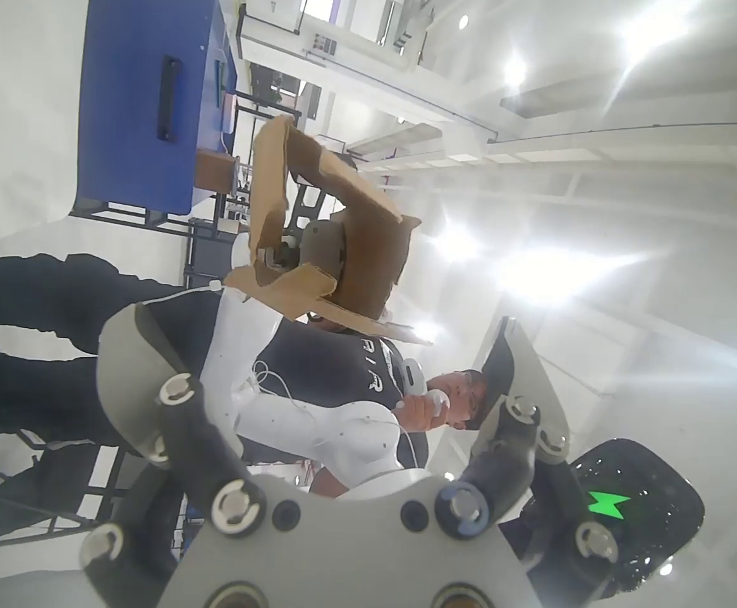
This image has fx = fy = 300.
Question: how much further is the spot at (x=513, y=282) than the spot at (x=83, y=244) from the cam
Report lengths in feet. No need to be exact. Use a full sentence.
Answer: Relative to the spot at (x=83, y=244), the spot at (x=513, y=282) is further back by 12 feet.

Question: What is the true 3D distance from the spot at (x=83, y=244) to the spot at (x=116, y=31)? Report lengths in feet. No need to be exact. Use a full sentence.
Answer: Between the spot at (x=83, y=244) and the spot at (x=116, y=31), the distance is 6 feet.

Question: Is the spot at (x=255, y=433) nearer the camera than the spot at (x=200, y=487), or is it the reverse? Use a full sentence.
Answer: Looking at the spot at (x=255, y=433) and the spot at (x=200, y=487), the camera sits closer to the spot at (x=200, y=487).

